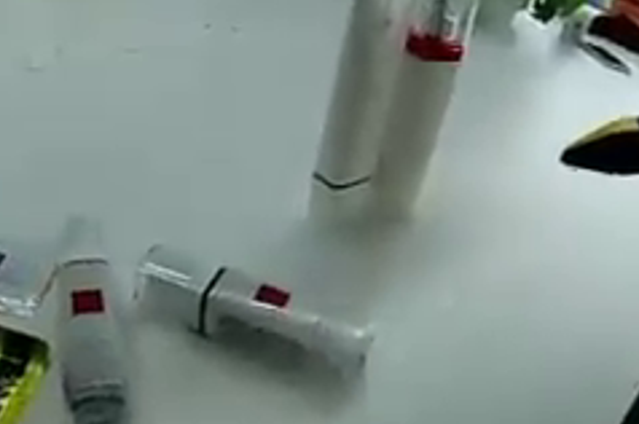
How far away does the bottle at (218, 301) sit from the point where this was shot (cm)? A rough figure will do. Approximately 27 cm.
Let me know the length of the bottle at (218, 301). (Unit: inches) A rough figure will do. 5 in, roughly.
